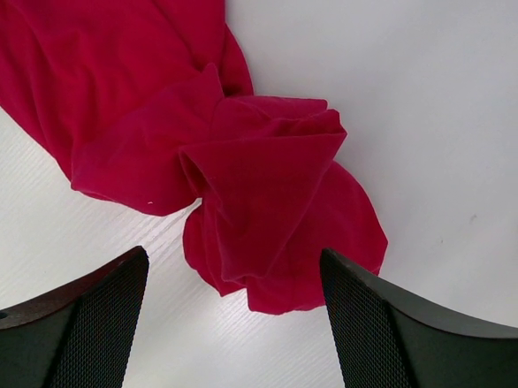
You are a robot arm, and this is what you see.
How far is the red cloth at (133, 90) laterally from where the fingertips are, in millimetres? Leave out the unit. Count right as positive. -75
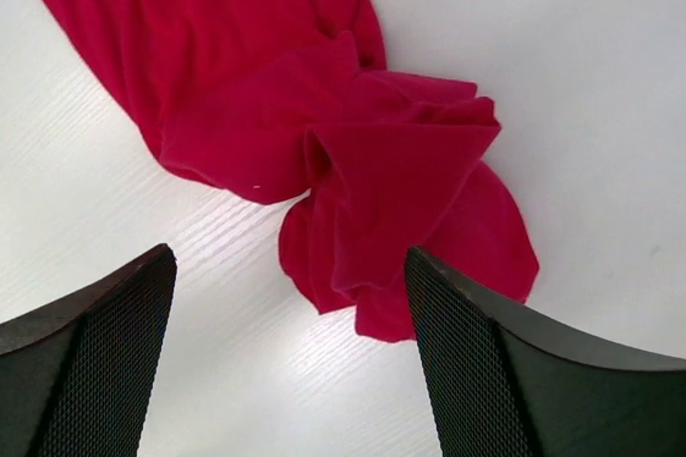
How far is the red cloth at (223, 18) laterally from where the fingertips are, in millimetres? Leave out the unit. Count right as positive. -43
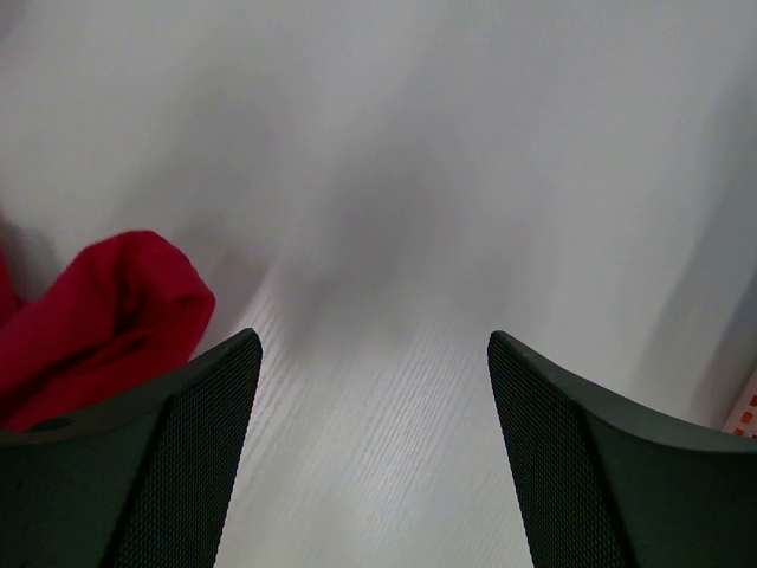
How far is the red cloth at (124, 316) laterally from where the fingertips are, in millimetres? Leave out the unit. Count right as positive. -96
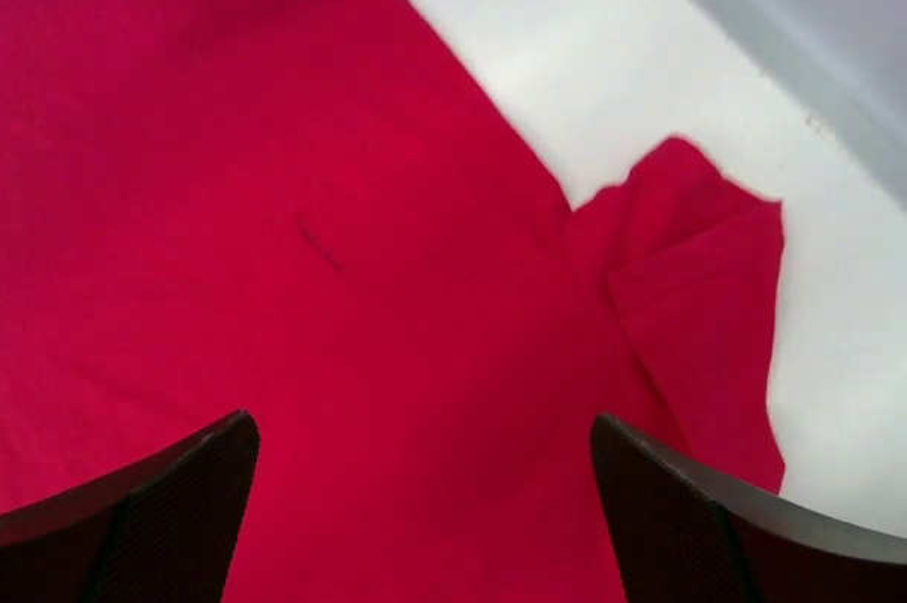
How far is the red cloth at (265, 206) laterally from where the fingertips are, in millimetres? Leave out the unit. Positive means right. -86
